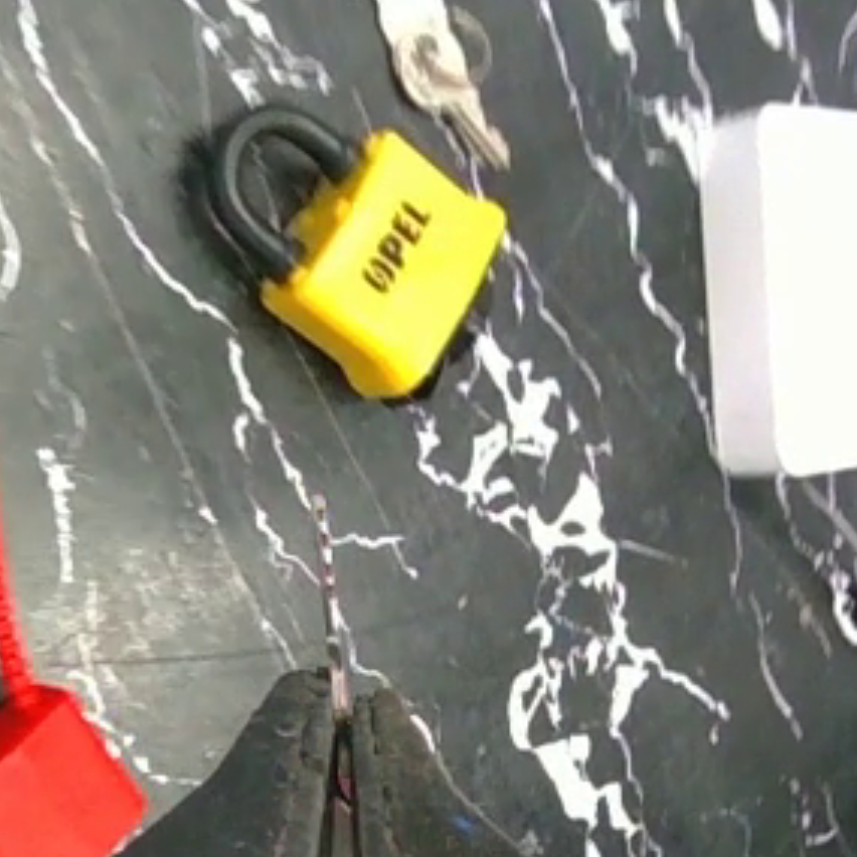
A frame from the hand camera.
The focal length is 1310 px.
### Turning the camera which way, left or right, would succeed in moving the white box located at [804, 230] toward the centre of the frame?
right

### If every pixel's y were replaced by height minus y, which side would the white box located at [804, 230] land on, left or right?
right

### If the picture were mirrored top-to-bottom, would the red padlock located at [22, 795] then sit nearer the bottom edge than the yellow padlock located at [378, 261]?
no

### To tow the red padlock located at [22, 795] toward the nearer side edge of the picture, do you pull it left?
yes

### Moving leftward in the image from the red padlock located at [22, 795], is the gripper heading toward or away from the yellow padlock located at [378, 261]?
away from

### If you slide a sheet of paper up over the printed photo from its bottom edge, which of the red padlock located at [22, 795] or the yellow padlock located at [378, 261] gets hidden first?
the red padlock

